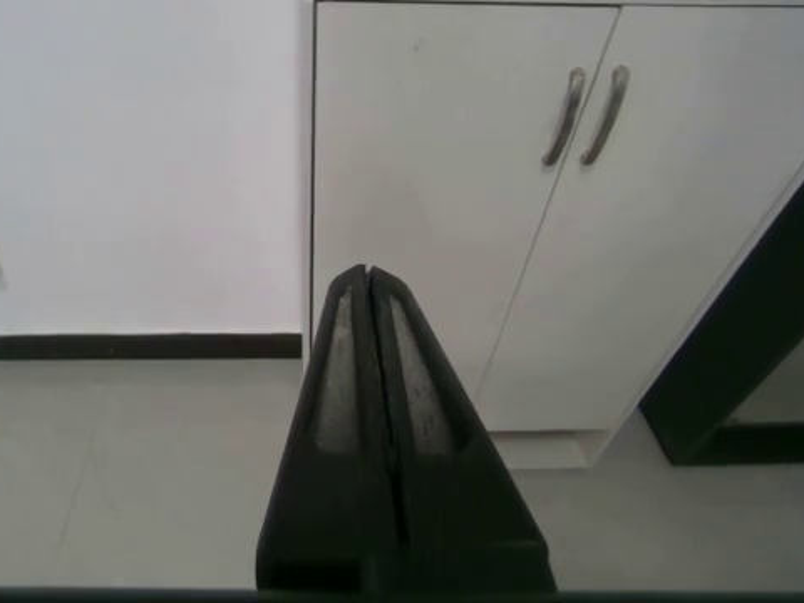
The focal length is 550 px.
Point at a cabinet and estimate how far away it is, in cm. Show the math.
Location: (493, 200)
Edges: (313, 232), (755, 237)
Size in pixels = √((755 − 313)² + (237 − 232)²) = 442 px
True size ≈ 55.2 cm
Depth = focal length × true size / size in pixels = 550 × 55.2 / 442 = 68.7 cm
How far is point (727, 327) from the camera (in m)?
0.95
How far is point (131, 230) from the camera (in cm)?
101.1
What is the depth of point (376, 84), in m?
0.51
